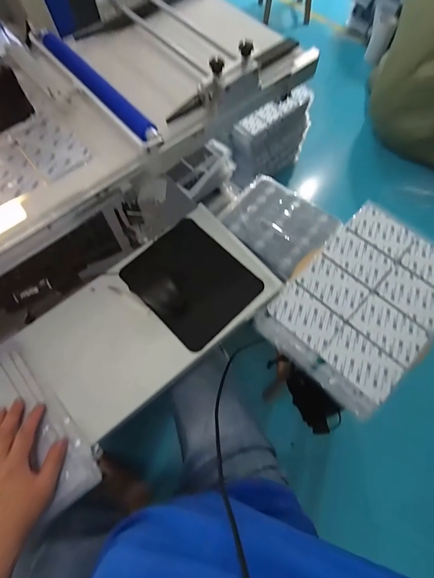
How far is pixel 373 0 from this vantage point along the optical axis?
1.83 meters

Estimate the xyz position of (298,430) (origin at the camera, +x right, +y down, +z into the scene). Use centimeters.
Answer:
(26.8, 46.4, 102.9)

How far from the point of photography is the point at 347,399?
1.706 ft

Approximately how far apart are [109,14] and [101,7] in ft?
0.05

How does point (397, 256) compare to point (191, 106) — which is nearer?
point (191, 106)

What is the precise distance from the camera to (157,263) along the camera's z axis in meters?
0.58

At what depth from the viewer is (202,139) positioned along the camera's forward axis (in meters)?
0.54

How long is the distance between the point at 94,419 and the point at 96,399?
0.098 ft

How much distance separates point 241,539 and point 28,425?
13.82 inches

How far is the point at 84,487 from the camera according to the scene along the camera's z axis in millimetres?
451

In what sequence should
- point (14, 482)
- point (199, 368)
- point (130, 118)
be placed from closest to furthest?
1. point (14, 482)
2. point (130, 118)
3. point (199, 368)

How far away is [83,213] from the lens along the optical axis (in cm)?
48.5

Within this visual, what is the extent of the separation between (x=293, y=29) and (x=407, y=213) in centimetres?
155.4

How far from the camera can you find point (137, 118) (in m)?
0.49

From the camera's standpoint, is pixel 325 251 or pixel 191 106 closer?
pixel 191 106

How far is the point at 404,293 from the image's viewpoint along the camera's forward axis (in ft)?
1.90

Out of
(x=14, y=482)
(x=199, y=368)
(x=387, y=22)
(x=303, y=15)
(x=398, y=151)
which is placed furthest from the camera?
(x=303, y=15)

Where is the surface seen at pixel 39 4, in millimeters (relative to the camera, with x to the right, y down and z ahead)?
(-344, -551, 606)

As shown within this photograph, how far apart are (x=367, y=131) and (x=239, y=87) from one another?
1.46 m

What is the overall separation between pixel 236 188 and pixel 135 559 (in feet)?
4.10

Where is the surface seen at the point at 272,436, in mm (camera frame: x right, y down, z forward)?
(181, 481, 1025)

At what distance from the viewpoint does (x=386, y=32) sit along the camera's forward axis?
1818 mm

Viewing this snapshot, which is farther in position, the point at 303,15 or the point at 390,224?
the point at 303,15
